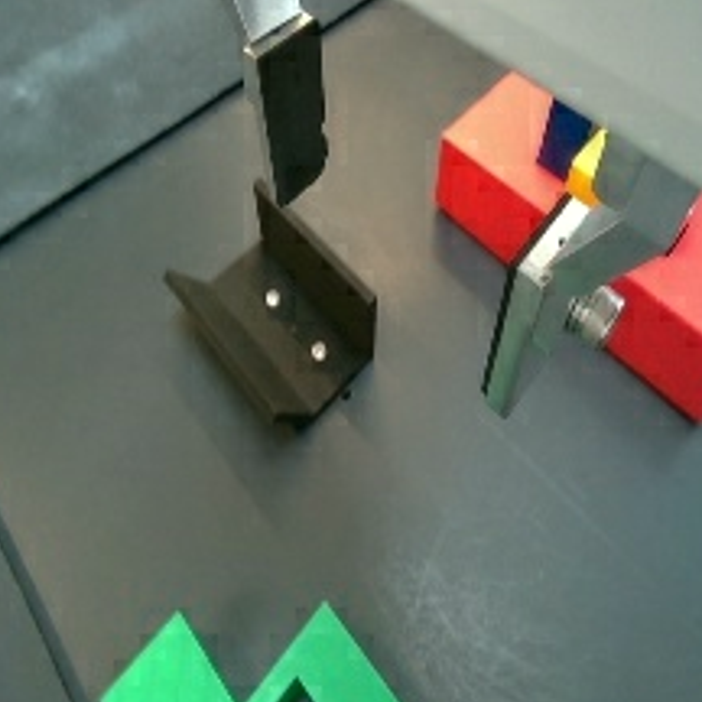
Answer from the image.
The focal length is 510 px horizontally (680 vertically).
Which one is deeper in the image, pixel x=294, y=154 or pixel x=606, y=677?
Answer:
It would be pixel x=606, y=677.
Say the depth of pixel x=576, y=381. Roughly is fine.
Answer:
The depth is 0.35 m.
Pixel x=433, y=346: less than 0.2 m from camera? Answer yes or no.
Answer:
no
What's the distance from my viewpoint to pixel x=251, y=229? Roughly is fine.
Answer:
Somewhere near 0.42 m.
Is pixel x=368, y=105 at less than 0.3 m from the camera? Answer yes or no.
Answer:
no
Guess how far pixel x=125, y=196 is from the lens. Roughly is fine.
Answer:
Approximately 0.44 m.
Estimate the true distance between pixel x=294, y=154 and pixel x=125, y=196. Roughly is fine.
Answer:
I'd say 0.31 m.
